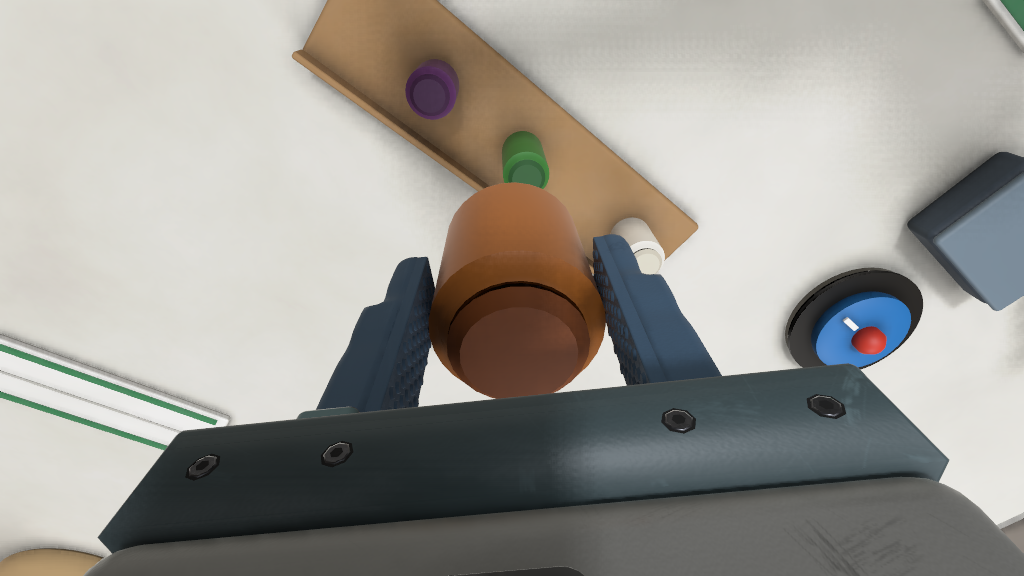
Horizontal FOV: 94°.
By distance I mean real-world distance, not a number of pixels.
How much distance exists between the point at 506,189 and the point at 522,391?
0.249 feet

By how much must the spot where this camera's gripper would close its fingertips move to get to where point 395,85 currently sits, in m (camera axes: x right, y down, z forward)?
(-0.127, -0.215, 0.360)

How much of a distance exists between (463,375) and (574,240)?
0.06 m

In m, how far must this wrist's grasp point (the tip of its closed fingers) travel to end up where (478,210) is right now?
0.03

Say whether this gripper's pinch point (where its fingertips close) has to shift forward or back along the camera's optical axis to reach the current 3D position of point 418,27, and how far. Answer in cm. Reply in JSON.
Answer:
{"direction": "forward", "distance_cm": 33.2}

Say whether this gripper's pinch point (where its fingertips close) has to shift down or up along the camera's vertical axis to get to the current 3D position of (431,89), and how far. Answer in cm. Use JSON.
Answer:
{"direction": "up", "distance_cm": 18.5}

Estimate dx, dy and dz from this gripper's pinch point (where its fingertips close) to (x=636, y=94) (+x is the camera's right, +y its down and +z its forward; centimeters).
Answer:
(14.3, -21.7, 38.8)

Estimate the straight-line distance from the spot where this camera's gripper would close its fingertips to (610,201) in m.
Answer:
0.47

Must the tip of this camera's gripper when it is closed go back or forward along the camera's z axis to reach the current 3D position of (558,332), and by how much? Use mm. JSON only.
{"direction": "back", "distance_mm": 32}

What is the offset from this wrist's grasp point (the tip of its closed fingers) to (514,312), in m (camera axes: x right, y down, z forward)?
(0.000, 0.012, -0.036)

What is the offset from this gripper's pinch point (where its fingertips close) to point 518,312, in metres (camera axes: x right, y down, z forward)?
(0.001, 0.012, -0.036)

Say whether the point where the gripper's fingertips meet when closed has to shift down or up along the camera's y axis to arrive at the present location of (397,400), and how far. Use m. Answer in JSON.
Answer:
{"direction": "down", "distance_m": 0.031}

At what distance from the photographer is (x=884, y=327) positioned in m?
0.69

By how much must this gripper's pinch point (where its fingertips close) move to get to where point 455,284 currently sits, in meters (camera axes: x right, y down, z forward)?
(-0.016, 0.004, -0.027)

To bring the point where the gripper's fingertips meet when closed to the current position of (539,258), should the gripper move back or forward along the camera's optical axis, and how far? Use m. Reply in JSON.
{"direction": "back", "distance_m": 0.030}

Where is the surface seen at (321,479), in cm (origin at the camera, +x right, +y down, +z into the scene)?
(-2.7, 2.7, 6.8)

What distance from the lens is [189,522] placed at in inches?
2.53

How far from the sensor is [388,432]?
74mm

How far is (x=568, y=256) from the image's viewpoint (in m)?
0.14

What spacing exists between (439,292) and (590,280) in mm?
44
